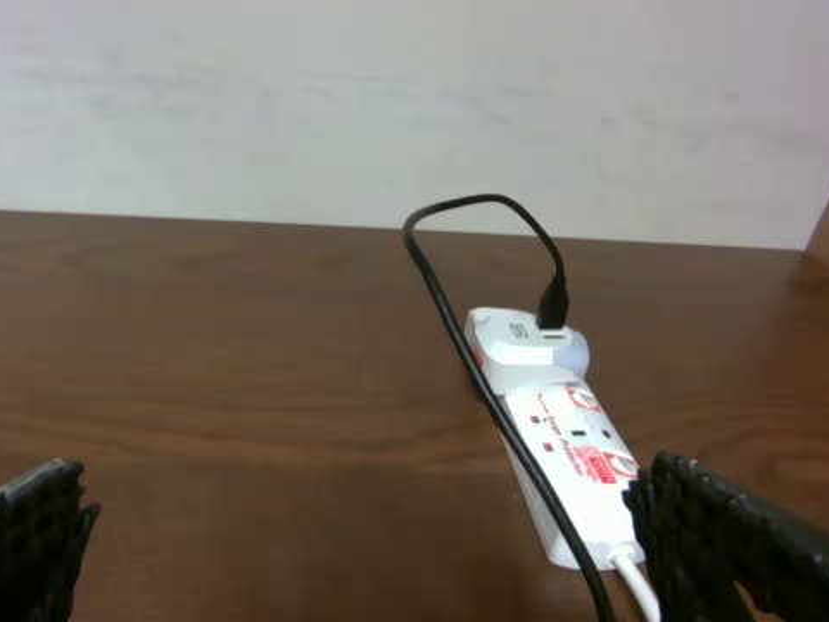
Relative to where the hand is now, is the white adapter at pixel [534, 360] left or right?
right

What's the forward offset of the white adapter at pixel [534, 360] from the fingertips along the tool axis in cm?
23.0

